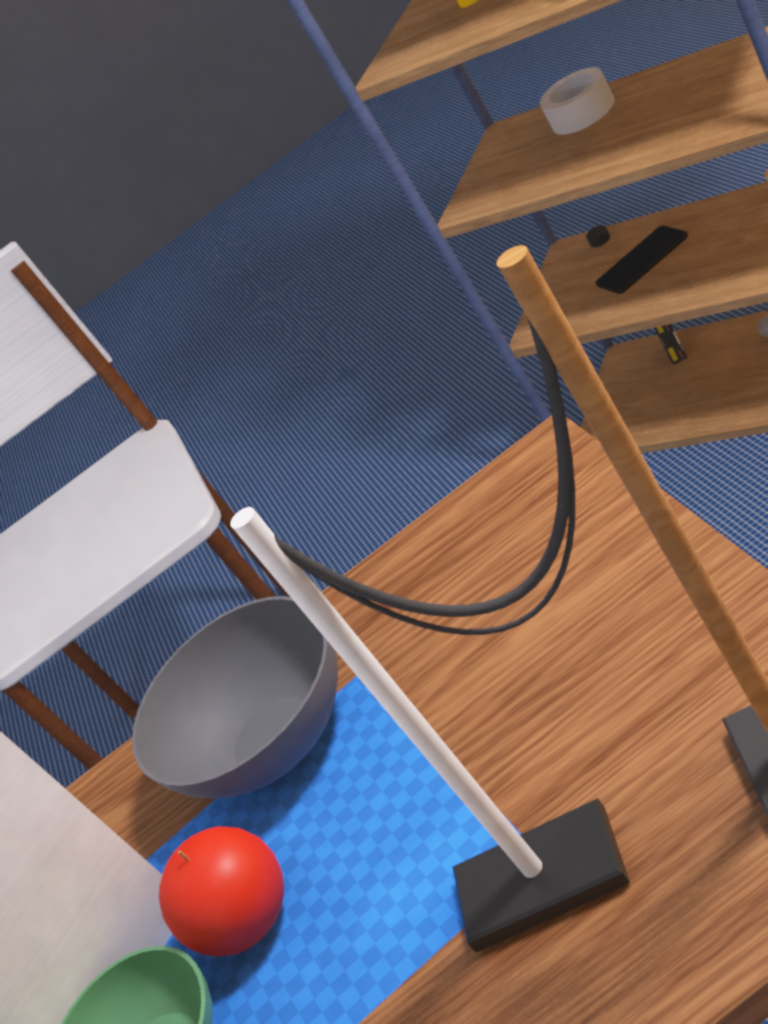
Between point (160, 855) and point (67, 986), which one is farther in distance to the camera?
point (160, 855)

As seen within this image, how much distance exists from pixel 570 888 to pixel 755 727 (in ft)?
0.48

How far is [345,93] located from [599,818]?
4.552 feet

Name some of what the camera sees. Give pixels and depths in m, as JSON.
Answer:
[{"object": "bowl", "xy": [237, 702], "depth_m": 1.057}]

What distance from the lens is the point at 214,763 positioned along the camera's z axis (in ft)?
3.35

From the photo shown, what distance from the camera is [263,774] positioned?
0.93 m

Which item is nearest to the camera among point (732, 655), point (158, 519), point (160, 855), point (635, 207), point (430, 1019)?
point (732, 655)

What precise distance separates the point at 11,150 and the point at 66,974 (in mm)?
3614

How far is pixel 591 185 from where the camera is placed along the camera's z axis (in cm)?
188.9

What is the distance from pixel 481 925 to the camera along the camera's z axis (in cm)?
77.2

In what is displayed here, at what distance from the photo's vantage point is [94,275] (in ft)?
14.09

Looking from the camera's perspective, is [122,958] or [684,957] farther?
[122,958]

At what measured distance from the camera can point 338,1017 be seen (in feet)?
2.62

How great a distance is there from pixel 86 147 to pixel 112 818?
3.44m

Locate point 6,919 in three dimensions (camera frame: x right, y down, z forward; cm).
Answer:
(-24.2, 26.2, 82.9)

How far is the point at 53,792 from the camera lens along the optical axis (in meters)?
0.85

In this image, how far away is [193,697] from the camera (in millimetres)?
1054

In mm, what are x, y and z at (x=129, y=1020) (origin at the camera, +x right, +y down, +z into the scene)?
(-172, 343, 872)
